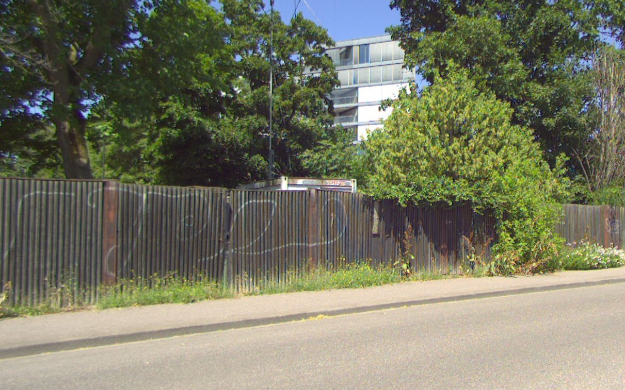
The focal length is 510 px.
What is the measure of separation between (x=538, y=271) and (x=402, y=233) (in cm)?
419

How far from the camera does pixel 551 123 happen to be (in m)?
19.6

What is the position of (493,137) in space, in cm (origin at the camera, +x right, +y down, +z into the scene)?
(610, -188, 1662)

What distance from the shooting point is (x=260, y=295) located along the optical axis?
9489 mm

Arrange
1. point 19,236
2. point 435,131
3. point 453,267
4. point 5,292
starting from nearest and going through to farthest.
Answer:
point 5,292, point 19,236, point 453,267, point 435,131

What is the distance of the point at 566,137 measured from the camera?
77.8ft

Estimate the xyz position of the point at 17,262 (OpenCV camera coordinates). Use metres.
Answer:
(-4.58, 1.03, 8.60)

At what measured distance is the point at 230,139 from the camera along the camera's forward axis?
28698mm

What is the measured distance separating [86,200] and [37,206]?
68cm

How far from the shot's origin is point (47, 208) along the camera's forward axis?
28.8 feet

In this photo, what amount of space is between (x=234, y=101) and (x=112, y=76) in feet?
49.4

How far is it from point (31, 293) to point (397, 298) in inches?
237

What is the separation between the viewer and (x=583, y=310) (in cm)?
807

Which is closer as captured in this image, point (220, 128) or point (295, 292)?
point (295, 292)

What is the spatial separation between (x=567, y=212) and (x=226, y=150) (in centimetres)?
1782

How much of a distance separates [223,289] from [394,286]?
3457 mm

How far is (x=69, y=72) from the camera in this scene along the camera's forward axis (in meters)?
17.3

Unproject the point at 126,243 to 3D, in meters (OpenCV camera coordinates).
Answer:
(-3.22, 0.83, 9.36)

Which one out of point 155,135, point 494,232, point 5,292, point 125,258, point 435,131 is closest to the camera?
point 5,292

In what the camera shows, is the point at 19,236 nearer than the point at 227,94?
Yes

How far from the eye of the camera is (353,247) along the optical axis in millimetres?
11712

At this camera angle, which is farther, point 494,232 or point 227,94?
point 227,94

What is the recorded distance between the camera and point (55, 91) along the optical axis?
17095 mm
